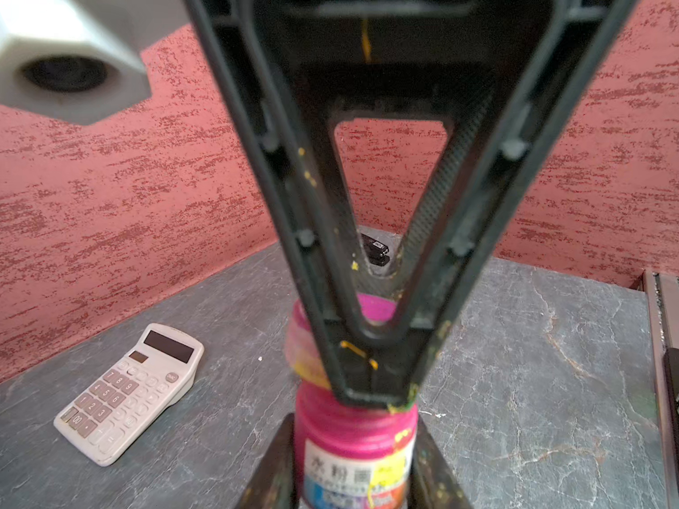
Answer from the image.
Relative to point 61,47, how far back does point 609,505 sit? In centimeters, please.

17.4

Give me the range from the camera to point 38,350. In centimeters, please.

49.8

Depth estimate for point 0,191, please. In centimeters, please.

43.0

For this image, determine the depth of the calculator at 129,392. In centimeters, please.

37.7

